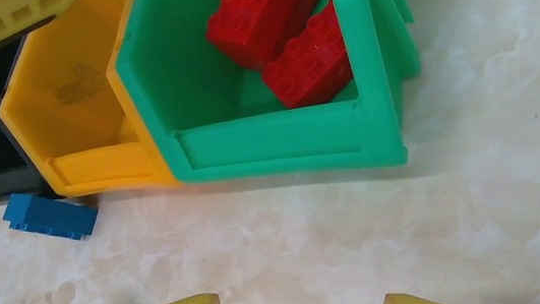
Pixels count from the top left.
What depth would a depth sensor at the camera report for the green bin @ [226, 98]? In centimetres, please. Number only.

23.3

Check whether the width of the blue brick @ [30, 214] is under 4 centimeters. (Y/N)

Y

The blue brick @ [30, 214] from the green bin @ [226, 98], distance? In centimetres, please. Number only.

15.4

